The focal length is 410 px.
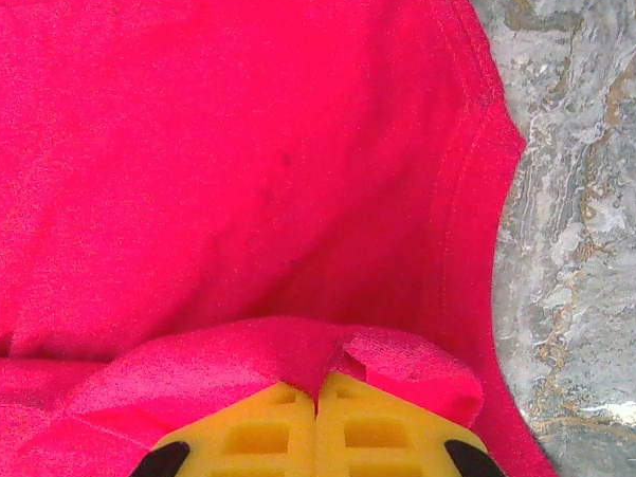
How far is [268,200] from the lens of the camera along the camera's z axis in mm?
191

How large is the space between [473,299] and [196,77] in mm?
158

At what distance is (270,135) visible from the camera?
0.609 feet

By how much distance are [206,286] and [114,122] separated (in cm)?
9.3

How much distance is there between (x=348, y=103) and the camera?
0.17 m

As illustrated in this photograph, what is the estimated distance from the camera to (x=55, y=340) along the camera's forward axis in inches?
9.03

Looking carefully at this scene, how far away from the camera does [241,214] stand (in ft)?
0.64

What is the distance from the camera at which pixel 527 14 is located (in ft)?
0.49

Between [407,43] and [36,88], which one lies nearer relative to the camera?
[407,43]

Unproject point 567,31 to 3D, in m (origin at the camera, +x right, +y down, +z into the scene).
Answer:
(0.089, -0.074, 0.147)

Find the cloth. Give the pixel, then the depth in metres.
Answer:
(236, 144), 0.190 metres

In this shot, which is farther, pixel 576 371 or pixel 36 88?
pixel 36 88

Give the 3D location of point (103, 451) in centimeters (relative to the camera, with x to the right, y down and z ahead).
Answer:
(-12.0, 11.8, 22.5)

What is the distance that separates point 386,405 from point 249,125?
0.14m

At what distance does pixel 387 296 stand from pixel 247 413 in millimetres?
117

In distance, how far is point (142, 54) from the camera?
0.19m

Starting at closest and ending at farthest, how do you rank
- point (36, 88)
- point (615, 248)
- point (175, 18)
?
point (615, 248), point (175, 18), point (36, 88)

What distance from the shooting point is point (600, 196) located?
6.08 inches
